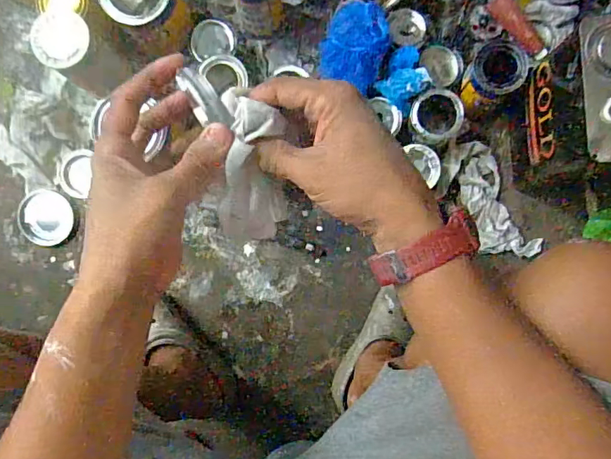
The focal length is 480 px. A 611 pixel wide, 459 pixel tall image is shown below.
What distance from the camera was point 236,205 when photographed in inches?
14.36

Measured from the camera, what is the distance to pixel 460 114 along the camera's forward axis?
2.245 ft

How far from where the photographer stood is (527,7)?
29.76 inches

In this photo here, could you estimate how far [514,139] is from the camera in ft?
2.478

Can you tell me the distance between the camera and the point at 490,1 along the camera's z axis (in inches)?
27.65

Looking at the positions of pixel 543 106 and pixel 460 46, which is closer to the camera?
pixel 543 106

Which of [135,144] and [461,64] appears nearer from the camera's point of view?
[135,144]

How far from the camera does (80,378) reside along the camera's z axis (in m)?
0.294

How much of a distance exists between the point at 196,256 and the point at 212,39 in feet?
1.116

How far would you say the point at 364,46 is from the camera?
688 mm

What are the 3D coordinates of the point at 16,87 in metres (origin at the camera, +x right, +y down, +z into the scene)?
(-0.477, -0.232, 0.820)

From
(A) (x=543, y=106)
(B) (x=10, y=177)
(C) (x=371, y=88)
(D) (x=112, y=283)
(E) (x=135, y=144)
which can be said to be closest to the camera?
(D) (x=112, y=283)

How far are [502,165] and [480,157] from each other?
1.82 inches

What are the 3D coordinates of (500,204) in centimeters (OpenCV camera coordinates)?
(32.2, -4.1, 77.4)

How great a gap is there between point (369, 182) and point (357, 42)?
44.5 cm

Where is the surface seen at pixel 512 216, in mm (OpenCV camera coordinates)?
(344, -21, 781)

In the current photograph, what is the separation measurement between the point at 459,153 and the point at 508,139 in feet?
0.286

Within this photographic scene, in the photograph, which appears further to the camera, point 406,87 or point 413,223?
point 406,87

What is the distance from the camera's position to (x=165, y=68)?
344mm

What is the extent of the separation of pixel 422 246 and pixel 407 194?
35 millimetres

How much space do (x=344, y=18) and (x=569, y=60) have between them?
0.297 meters

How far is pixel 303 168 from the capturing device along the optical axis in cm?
31.8

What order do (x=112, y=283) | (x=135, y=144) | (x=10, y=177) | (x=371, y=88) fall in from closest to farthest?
(x=112, y=283) < (x=135, y=144) < (x=371, y=88) < (x=10, y=177)
